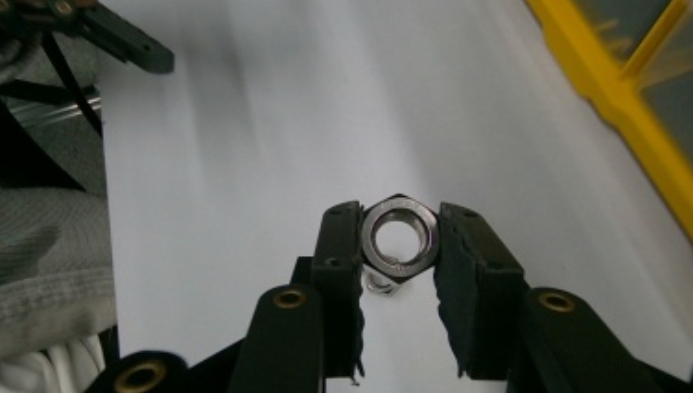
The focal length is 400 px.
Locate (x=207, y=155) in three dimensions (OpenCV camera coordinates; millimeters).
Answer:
(-97, -28, 285)

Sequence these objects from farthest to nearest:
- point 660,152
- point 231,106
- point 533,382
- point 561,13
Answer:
point 231,106, point 561,13, point 660,152, point 533,382

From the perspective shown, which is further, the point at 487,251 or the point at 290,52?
the point at 290,52

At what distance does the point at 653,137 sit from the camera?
212mm

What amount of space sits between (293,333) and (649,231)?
9.26 inches

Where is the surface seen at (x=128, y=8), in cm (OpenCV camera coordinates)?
(-19.2, -16.6, 36.0)

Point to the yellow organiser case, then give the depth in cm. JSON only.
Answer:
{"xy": [657, 157], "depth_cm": 21.0}

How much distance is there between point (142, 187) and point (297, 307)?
0.25 m

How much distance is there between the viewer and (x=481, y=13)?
11.72 inches

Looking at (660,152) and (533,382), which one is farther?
(660,152)

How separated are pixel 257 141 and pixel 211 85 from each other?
67mm

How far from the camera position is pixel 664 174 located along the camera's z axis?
0.21 metres

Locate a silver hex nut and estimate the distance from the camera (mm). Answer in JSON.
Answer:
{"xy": [399, 238], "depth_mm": 238}

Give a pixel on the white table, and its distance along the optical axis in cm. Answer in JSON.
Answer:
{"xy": [273, 130], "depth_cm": 28.5}

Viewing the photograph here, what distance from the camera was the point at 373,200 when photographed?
0.824ft

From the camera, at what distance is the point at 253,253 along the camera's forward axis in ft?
0.82

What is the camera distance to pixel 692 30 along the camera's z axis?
17.6 cm

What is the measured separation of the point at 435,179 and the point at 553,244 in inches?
3.03

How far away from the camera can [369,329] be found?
0.22m

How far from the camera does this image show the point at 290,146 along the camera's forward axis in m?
0.28
